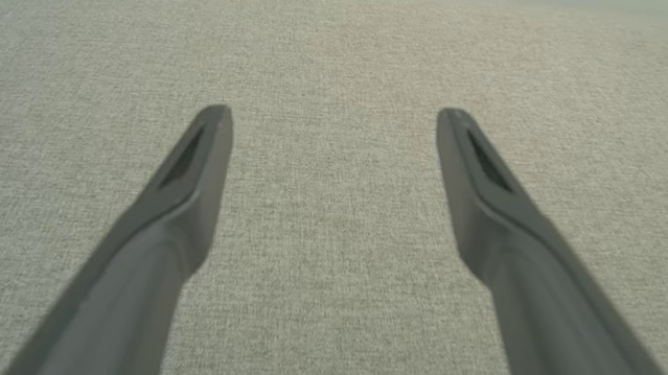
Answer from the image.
lens-to-surface at <422, 345> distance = 8.0 inches
lens-to-surface at <140, 147> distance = 9.6 inches
lens-to-surface at <109, 24> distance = 12.7 inches
lens-to-surface at <486, 101> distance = 12.2 inches
lens-to-surface at <441, 244> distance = 9.1 inches
lens-to-surface at <523, 214> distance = 3.1 inches
